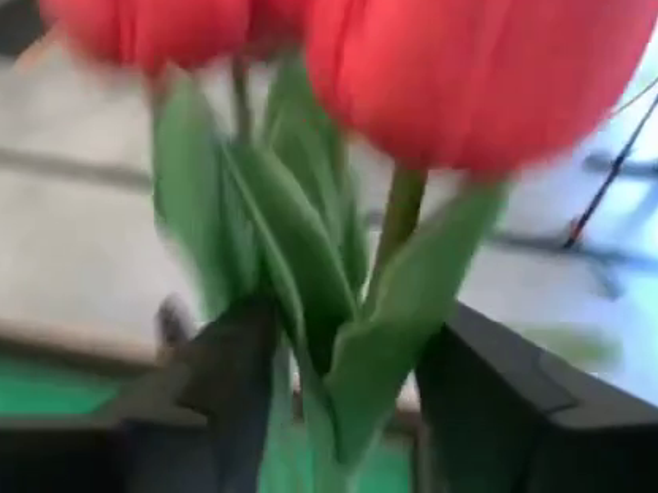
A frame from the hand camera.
- EE-frame delta to the red tulip seen at (478, 37): right by 1.2 centimetres, up by 5.5 centimetres, back by 3.2 centimetres
